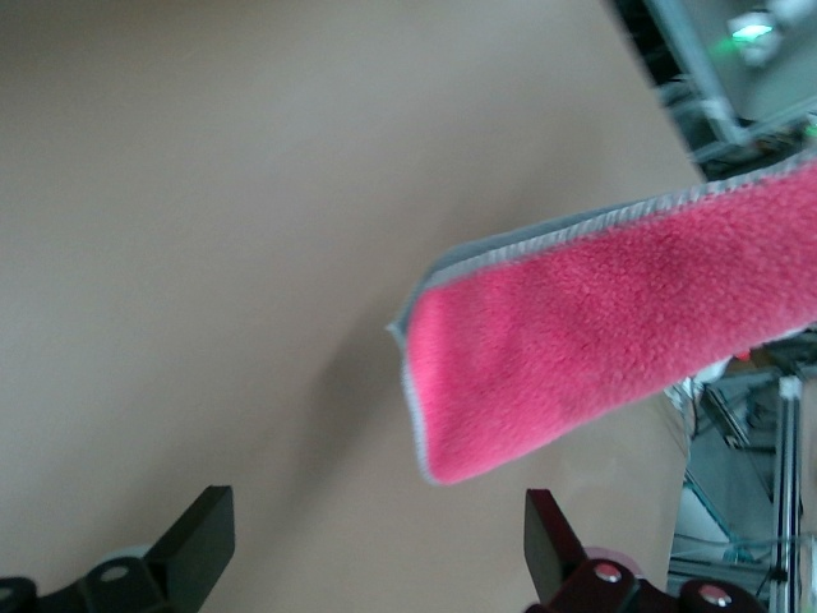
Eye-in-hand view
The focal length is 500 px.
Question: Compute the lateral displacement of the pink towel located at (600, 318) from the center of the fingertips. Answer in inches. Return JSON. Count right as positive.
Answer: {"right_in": 5}

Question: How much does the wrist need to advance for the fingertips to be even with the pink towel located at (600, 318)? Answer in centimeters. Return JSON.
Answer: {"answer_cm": 15}

